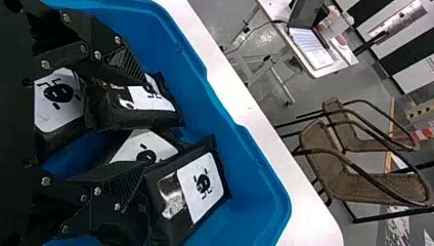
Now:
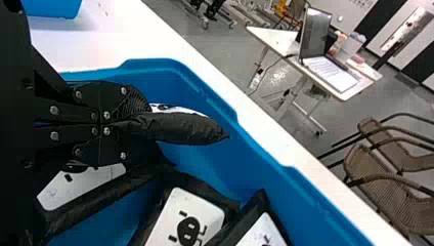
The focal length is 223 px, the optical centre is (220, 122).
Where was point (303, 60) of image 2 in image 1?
[289, 29]
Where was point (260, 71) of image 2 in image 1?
[246, 30]
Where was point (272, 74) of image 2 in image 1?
[259, 35]
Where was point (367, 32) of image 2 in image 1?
[362, 13]
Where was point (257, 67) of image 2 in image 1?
[244, 24]
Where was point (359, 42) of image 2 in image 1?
[347, 24]
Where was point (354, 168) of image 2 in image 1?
[307, 140]
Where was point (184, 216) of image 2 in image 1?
[144, 148]
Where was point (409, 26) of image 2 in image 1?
[401, 17]
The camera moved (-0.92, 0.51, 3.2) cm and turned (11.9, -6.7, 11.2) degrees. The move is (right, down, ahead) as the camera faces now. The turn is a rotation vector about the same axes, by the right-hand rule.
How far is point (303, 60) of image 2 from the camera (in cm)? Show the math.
Match in image 1: (289, 29)
Lens distortion: small
Without the rotation = (289, 29) rotated by (-11.9, 6.7, -11.2) degrees = (298, 64)
Shift in x = 298 − 303 = -5 px, too small to triangulate
Depth by eye ≈ 102.9 cm
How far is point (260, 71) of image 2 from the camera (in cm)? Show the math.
Match in image 1: (246, 30)
Lens distortion: small
Without the rotation = (246, 30) rotated by (-11.9, 6.7, -11.2) degrees = (257, 74)
Shift in x = 257 − 260 = -3 px, too small to triangulate
Depth by eye ≈ 123.8 cm
